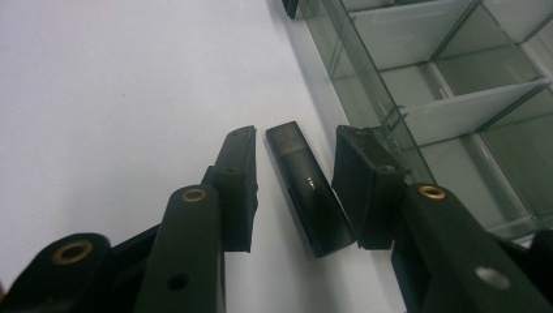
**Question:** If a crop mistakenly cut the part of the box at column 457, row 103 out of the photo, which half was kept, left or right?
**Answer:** left

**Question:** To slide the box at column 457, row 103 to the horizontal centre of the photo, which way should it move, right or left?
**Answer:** left

